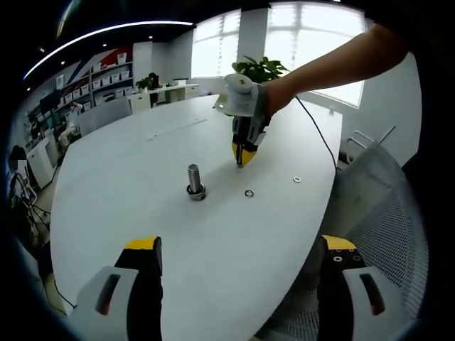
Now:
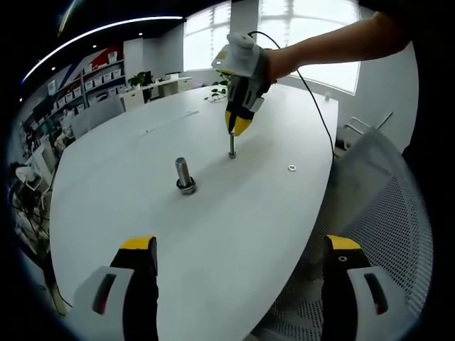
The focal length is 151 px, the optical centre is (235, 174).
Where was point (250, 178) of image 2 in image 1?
[257, 188]
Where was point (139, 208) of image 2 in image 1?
[147, 210]
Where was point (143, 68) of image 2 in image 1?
[152, 71]
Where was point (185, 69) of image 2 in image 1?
[193, 76]
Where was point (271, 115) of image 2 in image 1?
[277, 127]
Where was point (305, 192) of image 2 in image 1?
[309, 203]
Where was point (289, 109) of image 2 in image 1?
[295, 121]
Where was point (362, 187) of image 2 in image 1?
[363, 199]
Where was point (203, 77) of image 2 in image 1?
[210, 85]
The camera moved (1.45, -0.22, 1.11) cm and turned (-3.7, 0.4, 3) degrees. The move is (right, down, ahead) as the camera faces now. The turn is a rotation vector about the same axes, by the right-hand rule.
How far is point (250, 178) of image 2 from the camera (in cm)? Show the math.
Same point in image 1: (257, 188)
Lens distortion: small
Without the rotation = (257, 188) rotated by (3.7, -0.4, -3) degrees = (256, 177)
Shift in x = 256 - 250 = 6 px, too small to triangulate
Depth ~ 30.0 cm
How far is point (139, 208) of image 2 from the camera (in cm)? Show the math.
Same point in image 1: (147, 210)
Lens distortion: too large to triangulate
Depth ~ 22.9 cm
